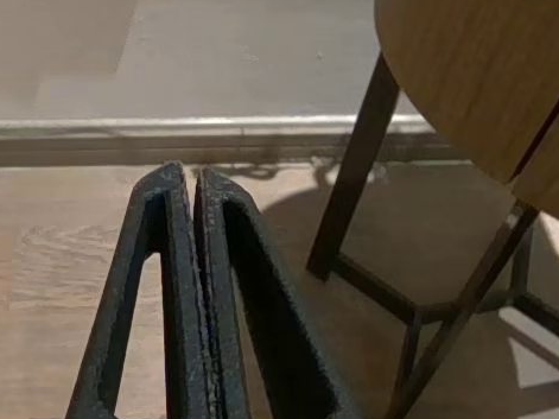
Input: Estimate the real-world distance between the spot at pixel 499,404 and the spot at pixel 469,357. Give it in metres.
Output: 0.058 metres
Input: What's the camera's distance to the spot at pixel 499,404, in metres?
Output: 0.883 metres
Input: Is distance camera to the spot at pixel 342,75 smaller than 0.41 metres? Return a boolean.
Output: false
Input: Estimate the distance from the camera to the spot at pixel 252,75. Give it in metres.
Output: 0.933 metres
